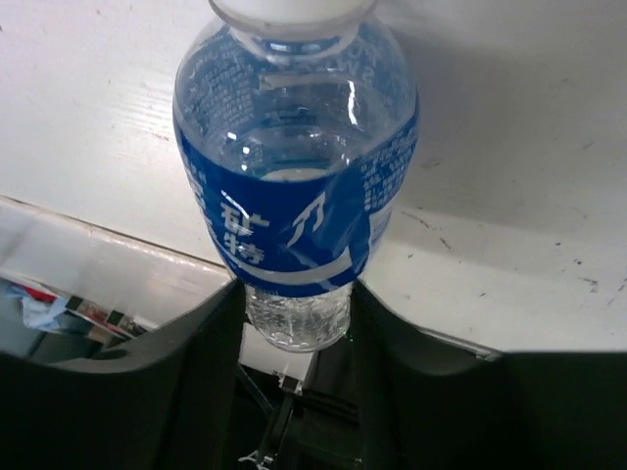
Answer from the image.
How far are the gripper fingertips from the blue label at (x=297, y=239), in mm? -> About 45 millimeters straight-line.
